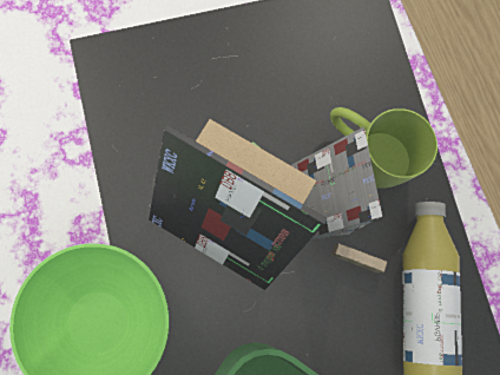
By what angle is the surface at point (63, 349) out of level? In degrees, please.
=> 37
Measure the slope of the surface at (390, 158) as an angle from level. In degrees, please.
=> 0
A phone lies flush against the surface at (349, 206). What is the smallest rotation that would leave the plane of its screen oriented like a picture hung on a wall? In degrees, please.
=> 22
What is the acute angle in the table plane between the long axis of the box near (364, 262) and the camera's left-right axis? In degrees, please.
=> 20
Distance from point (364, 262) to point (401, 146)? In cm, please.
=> 13.8
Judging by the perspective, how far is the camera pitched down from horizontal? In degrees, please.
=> 78
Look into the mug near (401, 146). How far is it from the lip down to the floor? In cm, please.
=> 7.0
